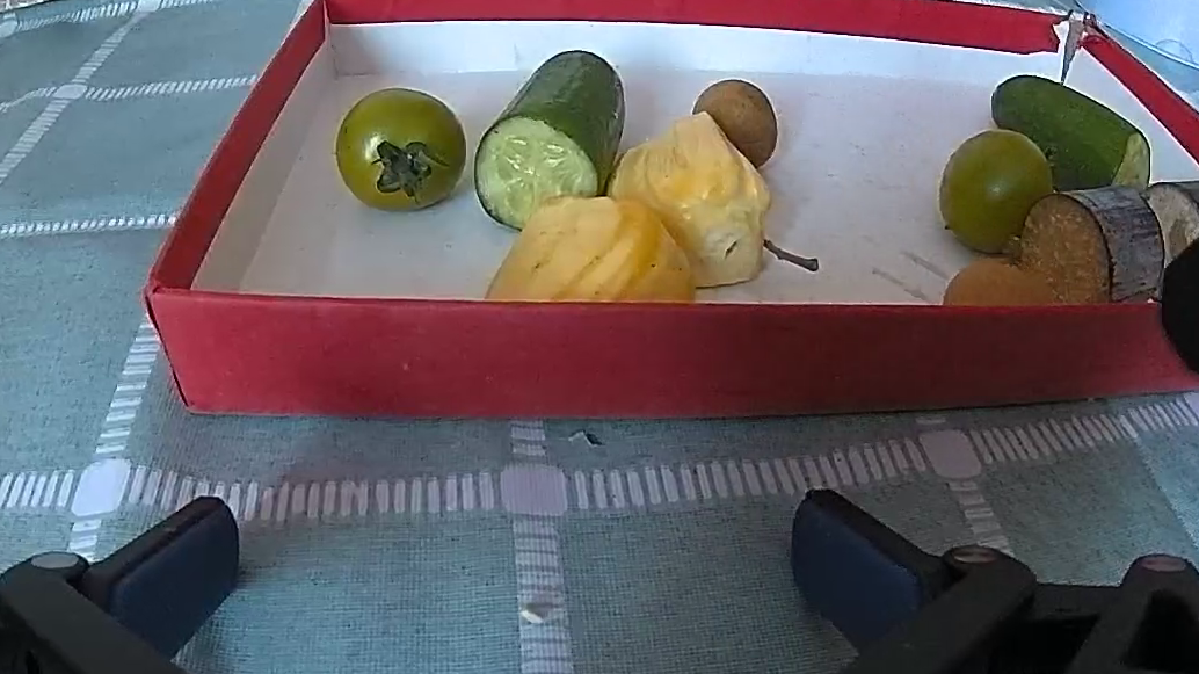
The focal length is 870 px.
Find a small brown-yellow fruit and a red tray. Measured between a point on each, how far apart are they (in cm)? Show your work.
Small brown-yellow fruit: pixel (735, 103), depth ≈ 23.9 cm
Red tray: pixel (375, 324), depth ≈ 15.9 cm
Gap across the image ≈ 10.7 cm
Depth gap = 23.9 - 15.9 = 8.0 cm
Total distance = √(gap across the image² + depth gap²) = √(10.7² + 8.0²) = 13.4 cm
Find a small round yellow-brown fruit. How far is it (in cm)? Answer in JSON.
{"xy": [987, 282], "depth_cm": 18.5}
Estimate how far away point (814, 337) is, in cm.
15.8
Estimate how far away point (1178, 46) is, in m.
0.389
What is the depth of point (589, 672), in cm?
13.4
